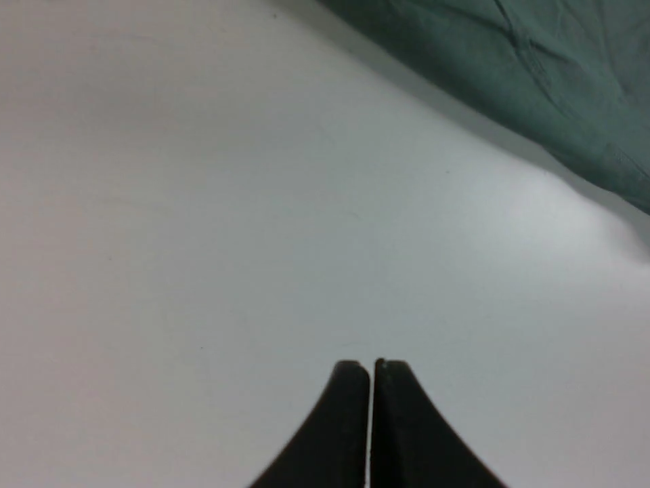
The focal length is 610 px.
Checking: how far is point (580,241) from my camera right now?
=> About 0.274 m.
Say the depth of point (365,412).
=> About 0.092 m.
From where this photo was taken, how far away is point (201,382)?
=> About 0.193 m.
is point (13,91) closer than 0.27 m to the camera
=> Yep.
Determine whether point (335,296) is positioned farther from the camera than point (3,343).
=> Yep.
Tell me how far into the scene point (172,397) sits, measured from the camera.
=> About 0.189 m.
